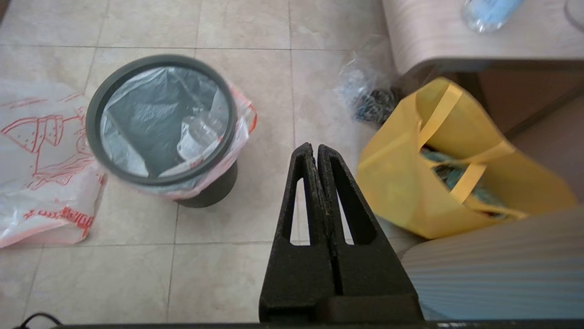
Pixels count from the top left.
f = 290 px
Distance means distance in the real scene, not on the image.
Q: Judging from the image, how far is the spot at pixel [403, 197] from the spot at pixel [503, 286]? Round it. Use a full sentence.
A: The distance from the spot at pixel [403, 197] to the spot at pixel [503, 286] is 28cm.
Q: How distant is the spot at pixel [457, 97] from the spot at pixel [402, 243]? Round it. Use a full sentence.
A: The spot at pixel [402, 243] and the spot at pixel [457, 97] are 41cm apart.
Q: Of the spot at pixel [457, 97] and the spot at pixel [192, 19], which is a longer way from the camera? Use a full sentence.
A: Seen from the camera, of the spot at pixel [457, 97] and the spot at pixel [192, 19] the further one is the spot at pixel [192, 19].
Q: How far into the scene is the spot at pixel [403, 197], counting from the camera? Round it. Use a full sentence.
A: The camera depth at the spot at pixel [403, 197] is 63cm.
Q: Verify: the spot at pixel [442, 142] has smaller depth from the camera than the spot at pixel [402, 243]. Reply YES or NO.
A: YES
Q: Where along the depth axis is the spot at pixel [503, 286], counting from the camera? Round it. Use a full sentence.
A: The spot at pixel [503, 286] has a depth from the camera of 37cm.
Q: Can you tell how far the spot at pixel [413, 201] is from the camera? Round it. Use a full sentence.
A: From the lens, the spot at pixel [413, 201] is about 62cm away.
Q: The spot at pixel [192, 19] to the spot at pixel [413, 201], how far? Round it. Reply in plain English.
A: Straight-line distance, the spot at pixel [192, 19] to the spot at pixel [413, 201]: 87cm.
